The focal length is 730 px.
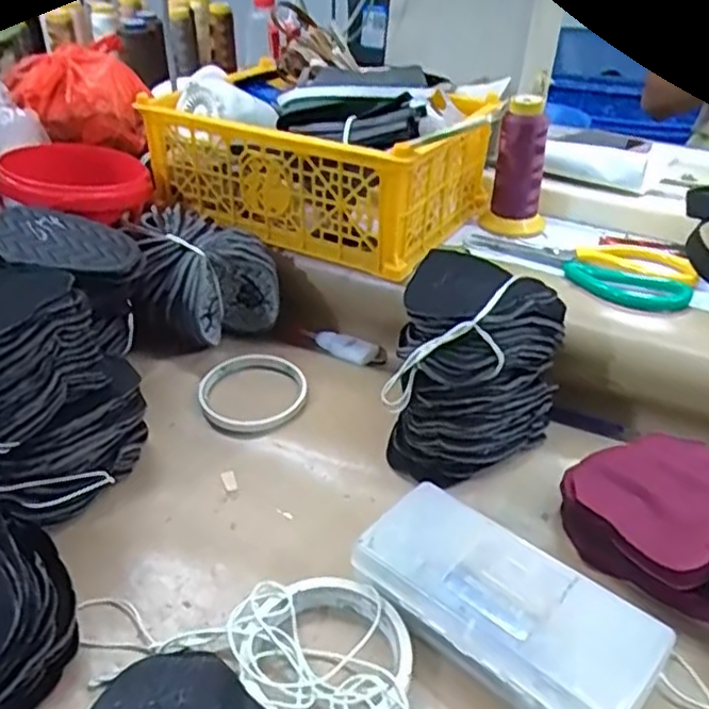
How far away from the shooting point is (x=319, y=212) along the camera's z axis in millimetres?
602

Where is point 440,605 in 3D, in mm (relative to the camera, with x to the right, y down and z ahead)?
(45, 133, 386)

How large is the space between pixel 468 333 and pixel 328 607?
0.611 feet

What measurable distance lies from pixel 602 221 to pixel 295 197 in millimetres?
291

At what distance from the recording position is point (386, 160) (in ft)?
1.784

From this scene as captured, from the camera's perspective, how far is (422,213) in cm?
60.4

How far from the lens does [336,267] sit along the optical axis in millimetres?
628

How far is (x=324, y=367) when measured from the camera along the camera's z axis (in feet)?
2.090

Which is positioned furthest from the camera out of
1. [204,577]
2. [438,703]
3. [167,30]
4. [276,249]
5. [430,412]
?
[167,30]

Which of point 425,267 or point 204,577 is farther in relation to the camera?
point 425,267

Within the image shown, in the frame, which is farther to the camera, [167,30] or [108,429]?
[167,30]

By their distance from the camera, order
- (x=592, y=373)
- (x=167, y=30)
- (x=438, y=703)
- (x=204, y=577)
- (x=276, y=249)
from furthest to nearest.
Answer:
(x=167, y=30), (x=276, y=249), (x=592, y=373), (x=204, y=577), (x=438, y=703)

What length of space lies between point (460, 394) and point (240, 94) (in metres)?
0.349

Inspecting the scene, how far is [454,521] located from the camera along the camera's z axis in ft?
1.401

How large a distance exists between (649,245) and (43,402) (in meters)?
0.508

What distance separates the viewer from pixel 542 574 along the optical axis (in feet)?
1.293

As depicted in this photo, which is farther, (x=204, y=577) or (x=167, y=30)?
(x=167, y=30)

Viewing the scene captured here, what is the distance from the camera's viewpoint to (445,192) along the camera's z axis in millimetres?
636

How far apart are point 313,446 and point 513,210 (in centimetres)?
29.2

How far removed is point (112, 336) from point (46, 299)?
0.168m

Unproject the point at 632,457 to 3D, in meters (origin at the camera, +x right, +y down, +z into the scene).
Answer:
(0.178, 0.066, 0.467)

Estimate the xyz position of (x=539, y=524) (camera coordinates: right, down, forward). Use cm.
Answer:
(12.2, 11.3, 48.4)

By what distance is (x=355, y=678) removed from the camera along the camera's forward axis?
383mm
